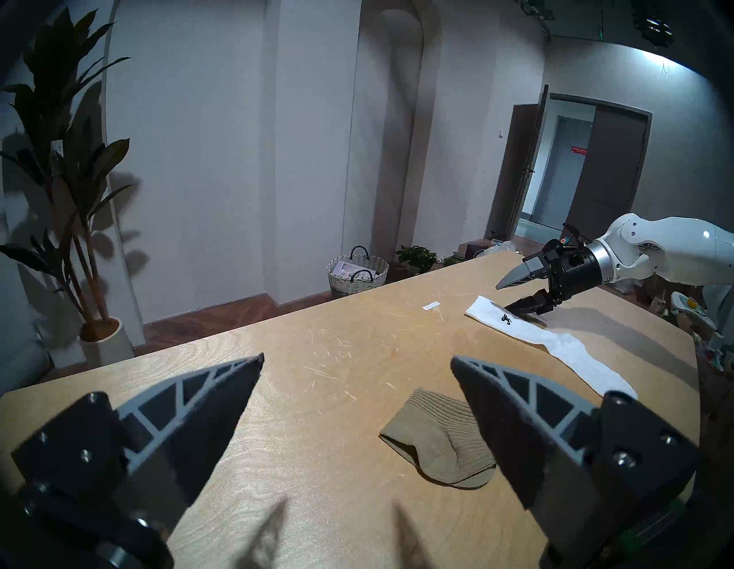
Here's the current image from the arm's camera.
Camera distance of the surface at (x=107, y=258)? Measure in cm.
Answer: Looks like 111.7 centimeters.
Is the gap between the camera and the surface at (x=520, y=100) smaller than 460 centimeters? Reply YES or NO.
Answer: YES.
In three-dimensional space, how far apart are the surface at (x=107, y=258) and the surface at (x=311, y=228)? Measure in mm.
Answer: It comes to 1122 millimeters.
